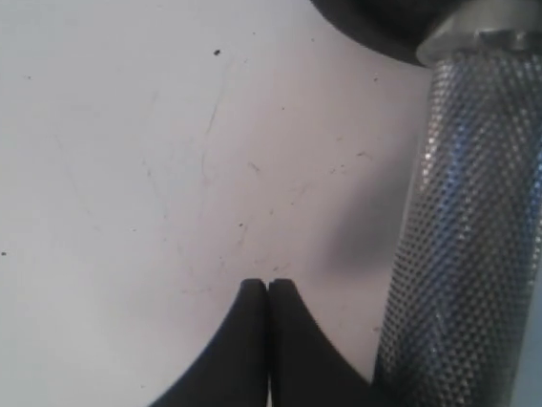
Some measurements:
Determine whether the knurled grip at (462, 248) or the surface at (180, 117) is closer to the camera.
knurled grip at (462, 248)
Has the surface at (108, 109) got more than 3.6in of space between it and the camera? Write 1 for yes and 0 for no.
1
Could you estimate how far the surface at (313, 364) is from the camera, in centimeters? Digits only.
7.9
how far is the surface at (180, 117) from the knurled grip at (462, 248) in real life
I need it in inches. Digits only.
3.5
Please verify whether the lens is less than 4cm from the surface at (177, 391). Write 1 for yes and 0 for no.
0
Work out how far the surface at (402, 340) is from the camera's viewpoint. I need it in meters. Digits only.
0.093
